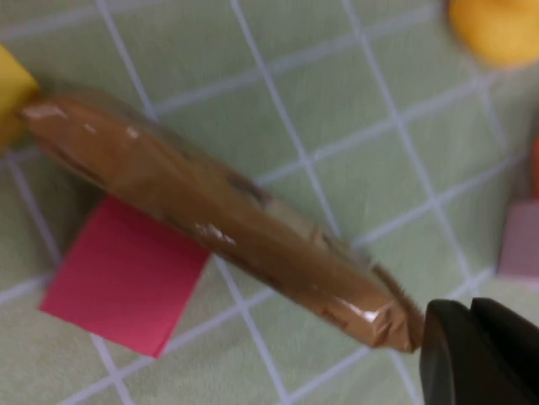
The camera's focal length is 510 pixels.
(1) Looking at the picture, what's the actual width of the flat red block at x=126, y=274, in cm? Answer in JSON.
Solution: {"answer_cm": 3.4}
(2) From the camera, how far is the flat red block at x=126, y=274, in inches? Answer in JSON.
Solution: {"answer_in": 5.4}
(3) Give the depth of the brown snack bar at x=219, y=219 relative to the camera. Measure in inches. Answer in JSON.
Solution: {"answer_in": 5.4}
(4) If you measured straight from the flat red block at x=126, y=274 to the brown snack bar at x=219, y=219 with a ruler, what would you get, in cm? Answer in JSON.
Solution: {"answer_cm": 2.9}
